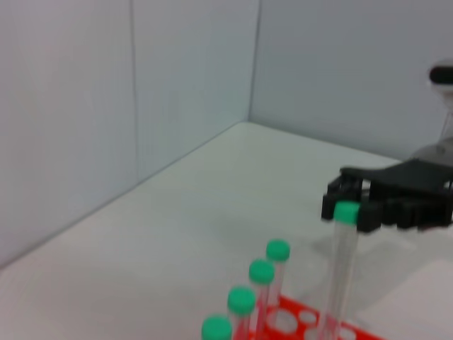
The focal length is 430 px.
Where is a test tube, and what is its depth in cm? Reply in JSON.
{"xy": [241, 297], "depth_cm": 32.3}
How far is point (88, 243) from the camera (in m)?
0.547
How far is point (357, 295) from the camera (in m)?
0.505
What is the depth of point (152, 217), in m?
0.608
